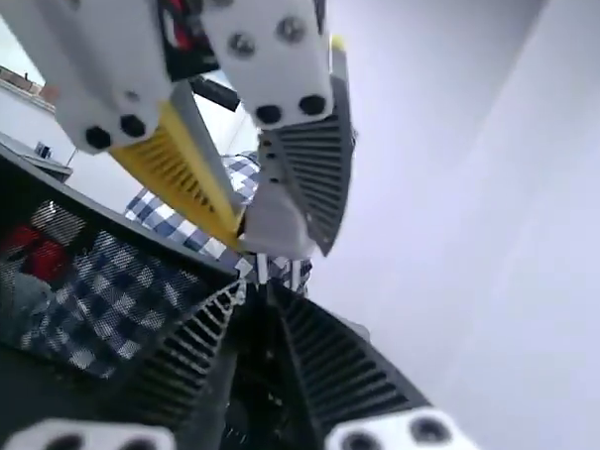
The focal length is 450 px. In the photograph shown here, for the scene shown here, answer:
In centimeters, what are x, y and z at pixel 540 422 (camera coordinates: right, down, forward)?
(49.3, 40.7, 94.0)

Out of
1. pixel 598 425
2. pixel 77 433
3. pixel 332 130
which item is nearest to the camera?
pixel 77 433

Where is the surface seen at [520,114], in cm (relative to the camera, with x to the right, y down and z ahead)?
(80.2, -40.3, 165.4)

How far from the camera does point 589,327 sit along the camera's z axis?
37.30 inches

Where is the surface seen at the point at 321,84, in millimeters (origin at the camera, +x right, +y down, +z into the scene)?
(5, -32, 101)

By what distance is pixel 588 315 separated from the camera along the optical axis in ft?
3.17

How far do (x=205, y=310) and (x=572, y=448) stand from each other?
987 mm

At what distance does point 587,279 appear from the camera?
1017mm

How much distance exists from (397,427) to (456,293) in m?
1.42

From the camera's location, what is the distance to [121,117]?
0.11m

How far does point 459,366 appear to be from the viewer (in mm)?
1232

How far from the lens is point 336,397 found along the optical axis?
3.34 inches

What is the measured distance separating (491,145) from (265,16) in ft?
5.92

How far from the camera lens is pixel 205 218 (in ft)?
0.50

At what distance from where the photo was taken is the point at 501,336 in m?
1.16

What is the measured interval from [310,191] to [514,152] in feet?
5.28

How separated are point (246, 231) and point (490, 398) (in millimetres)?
1124

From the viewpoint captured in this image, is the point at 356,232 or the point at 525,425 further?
the point at 356,232

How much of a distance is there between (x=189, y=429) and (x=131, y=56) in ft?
0.26

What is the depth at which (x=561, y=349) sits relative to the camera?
3.224 ft

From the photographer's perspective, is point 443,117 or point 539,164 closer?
point 539,164

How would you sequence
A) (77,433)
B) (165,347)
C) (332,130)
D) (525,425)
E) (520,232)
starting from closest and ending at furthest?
(77,433) < (165,347) < (332,130) < (525,425) < (520,232)

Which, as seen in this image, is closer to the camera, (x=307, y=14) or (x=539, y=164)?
(x=307, y=14)
